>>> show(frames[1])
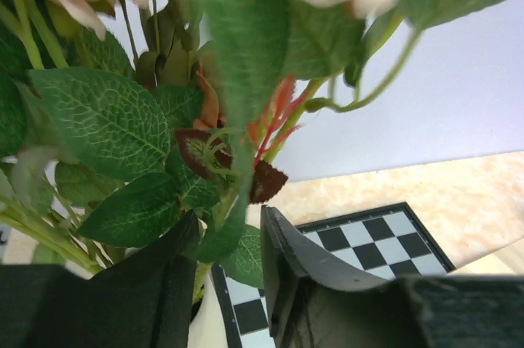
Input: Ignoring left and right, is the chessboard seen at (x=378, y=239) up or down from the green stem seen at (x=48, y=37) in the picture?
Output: Down.
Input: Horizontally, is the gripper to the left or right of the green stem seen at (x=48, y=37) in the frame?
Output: Right.
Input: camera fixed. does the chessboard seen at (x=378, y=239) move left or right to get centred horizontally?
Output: Left.
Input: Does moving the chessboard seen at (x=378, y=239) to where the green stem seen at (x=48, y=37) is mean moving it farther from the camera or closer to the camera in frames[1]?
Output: Closer.
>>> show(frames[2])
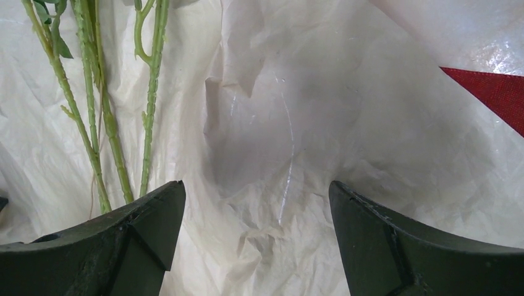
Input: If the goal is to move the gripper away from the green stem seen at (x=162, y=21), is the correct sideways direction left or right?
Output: Right.
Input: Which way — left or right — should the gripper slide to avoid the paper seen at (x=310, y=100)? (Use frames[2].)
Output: Left.
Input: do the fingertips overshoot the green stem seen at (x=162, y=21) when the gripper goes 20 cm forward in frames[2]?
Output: Yes.
